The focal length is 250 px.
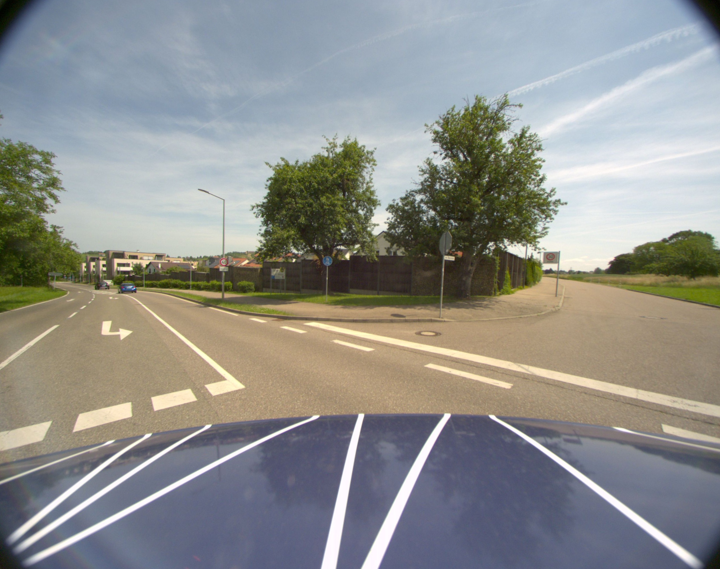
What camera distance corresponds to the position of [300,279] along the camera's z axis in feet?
87.7

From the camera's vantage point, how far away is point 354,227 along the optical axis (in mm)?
18318

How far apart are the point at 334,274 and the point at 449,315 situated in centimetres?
1472

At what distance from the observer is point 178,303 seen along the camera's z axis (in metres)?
20.3

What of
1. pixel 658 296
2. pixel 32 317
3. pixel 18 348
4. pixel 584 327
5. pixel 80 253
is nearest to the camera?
pixel 18 348

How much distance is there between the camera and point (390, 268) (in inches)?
846

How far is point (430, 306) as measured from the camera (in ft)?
44.0

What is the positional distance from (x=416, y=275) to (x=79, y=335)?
59.1 ft

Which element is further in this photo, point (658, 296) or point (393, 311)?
point (658, 296)

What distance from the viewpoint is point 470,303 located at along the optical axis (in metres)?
14.5

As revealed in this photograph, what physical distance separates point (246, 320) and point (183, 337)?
11.8 ft

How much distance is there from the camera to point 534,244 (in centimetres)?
1435

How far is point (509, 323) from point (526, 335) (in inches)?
87.3

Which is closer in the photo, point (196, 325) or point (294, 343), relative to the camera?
point (294, 343)

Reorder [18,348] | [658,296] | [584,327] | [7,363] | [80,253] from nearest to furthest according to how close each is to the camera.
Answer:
[7,363], [18,348], [584,327], [658,296], [80,253]

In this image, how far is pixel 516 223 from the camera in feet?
38.9

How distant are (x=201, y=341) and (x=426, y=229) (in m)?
12.7

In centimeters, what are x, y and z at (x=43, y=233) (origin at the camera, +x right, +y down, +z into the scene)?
(-1686, -273, 1368)

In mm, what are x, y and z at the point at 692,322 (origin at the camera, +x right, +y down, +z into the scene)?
(14380, 1637, 10904)

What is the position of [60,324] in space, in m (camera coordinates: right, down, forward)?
(-12.08, 1.61, 10.31)

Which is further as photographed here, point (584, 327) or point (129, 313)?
point (129, 313)

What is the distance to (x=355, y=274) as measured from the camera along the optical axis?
917 inches

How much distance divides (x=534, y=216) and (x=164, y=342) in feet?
53.8
